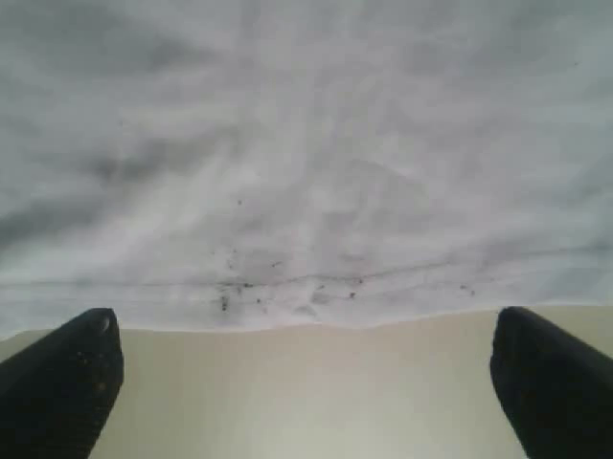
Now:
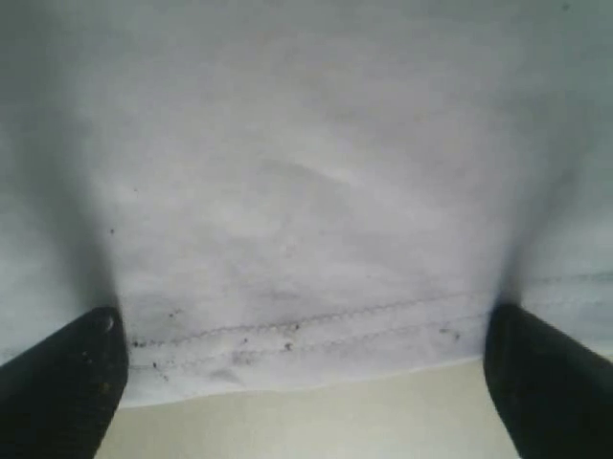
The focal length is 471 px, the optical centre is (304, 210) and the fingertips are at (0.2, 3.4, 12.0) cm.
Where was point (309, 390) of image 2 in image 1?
[364, 327]
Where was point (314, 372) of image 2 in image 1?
[369, 314]
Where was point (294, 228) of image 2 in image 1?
[368, 208]
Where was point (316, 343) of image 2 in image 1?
[372, 293]
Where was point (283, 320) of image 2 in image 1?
[351, 276]
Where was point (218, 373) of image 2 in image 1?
[301, 308]
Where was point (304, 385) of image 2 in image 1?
[360, 323]
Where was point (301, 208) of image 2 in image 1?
[374, 195]
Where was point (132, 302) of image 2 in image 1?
[246, 255]
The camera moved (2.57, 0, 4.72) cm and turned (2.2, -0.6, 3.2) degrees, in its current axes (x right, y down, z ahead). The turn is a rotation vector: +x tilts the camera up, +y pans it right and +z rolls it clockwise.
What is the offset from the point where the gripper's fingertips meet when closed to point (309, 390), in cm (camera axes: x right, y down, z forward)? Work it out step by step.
Match in image 1: (364, 327)
Lens distortion: small
Corrected for the turn = (364, 327) rotated by (-2.2, 0.6, -3.2) degrees = (377, 343)
Disparity in x = 377 − 309 = 68 px
Pixels from centre = 377 − 304 = 73 px
Depth = (focal length × move right − pixels from centre × move ahead) ÷ disparity = (471 × 2.57 − 73 × 4.72) ÷ 68 = (1210.47 − 344.56) ÷ 68 = 865.91 ÷ 68 = 12.7 cm
Right of the camera = (x − centre x) × depth ÷ focal length = (309 − 304) × 12.7 ÷ 471 = 0.1 cm
Down from the camera = (y − centre y) × depth ÷ focal length = (390 − 210) × 12.7 ÷ 471 = 4.9 cm
Offset = (right, down, depth) − fingertips = (0.1, 4.9, 12.7) − (0.2, 3.4, 12.0) = (-0.1, 1.5, 0.7) cm
Between the fingers? maybe
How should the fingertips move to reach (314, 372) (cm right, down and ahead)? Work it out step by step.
Match in image 1: (369, 314)
Lens distortion: small
Corrected for the turn = (369, 314) rotated by (-2.2, 0.6, -3.2) degrees = (381, 329)
Disparity in x = 381 − 314 = 67 px
Pixels from centre = 381 − 304 = 77 px
Depth = (focal length × move right − pixels from centre × move ahead) ÷ disparity = (471 × 2.57 − 77 × 4.72) ÷ 67 = (1210.47 − 363.44) ÷ 67 = 847.03 ÷ 67 = 12.6 cm
Right of the camera = (x − centre x) × depth ÷ focal length = (314 − 304) × 12.6 ÷ 471 = 0.3 cm
Down from the camera = (y − centre y) × depth ÷ focal length = (372 − 210) × 12.6 ÷ 471 = 4.3 cm
Offset = (right, down, depth) − fingertips = (0.3, 4.3, 12.6) − (0.2, 3.4, 12.0) = (0.1, 0.9, 0.6) cm
Between the fingers? maybe
